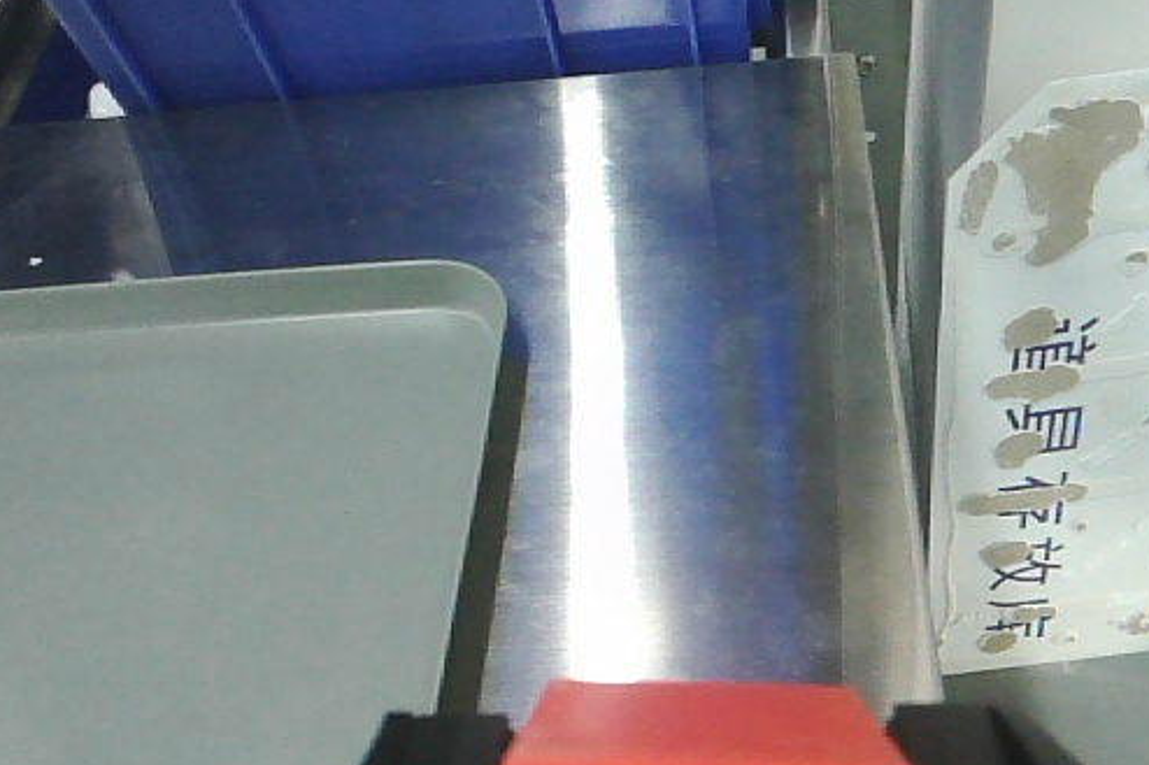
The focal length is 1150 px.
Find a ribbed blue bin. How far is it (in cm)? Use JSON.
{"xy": [177, 31], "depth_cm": 53.7}
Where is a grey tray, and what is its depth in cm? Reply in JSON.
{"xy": [215, 473], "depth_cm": 38.2}
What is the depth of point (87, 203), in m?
0.510
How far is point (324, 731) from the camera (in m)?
0.317
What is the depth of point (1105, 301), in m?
0.847
